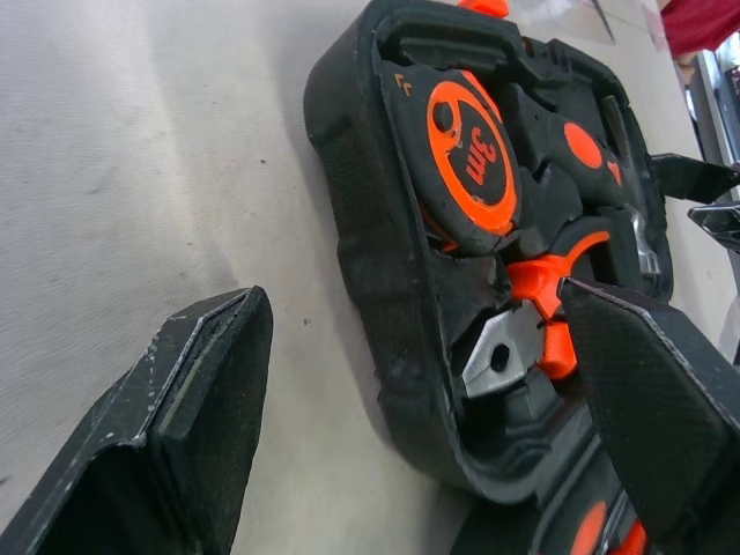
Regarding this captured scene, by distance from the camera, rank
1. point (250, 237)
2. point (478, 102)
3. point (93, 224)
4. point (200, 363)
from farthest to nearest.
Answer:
point (478, 102), point (250, 237), point (93, 224), point (200, 363)

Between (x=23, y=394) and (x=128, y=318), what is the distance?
0.070 ft

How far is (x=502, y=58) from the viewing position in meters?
0.169

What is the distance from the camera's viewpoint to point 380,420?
0.128 metres

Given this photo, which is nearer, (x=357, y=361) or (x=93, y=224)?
(x=93, y=224)

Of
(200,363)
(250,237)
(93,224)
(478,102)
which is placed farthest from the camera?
(478,102)

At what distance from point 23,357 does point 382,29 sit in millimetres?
110

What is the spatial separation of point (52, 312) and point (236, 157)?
5.5cm

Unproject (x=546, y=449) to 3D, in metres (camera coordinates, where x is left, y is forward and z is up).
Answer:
(-0.053, 0.137, -0.052)

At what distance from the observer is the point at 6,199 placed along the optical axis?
0.270 feet

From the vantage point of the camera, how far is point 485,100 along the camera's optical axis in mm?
145

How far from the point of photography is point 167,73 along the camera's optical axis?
10.9 centimetres

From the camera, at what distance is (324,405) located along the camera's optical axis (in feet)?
0.384

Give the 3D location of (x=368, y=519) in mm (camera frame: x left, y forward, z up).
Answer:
(1, 119, -64)

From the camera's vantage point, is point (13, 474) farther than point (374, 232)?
No

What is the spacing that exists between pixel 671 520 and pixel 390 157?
88 mm

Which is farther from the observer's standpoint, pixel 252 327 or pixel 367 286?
pixel 367 286

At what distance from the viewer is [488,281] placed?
0.454ft

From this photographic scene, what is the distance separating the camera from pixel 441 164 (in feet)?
0.399

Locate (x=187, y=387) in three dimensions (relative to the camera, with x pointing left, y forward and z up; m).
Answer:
(0.026, 0.063, -0.015)

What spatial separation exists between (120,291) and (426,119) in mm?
85

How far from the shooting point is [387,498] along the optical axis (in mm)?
125

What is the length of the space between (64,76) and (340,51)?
62 millimetres
